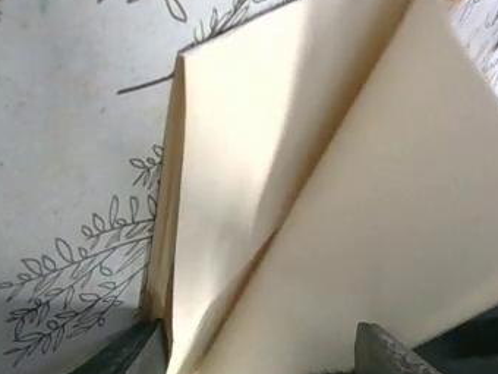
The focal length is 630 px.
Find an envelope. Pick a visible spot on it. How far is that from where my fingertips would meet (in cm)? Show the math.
Where the fingertips would meet: pixel (254, 334), depth: about 14.9 cm
Envelope: pixel (362, 203), depth: about 16.3 cm
Ahead = object depth - fingertip depth = 16.3 - 14.9 = 1.4 cm
Right of the fingertips: about 2.8 cm
Down from the fingertips: about -3.2 cm
Distance = sqrt(ahead^2 + right^2 + down^2) = sqrt(1.4^2 + 2.8^2 + (-3.2)^2) = 4.5 cm
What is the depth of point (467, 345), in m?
0.17
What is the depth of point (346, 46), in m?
0.14
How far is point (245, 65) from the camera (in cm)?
11.1
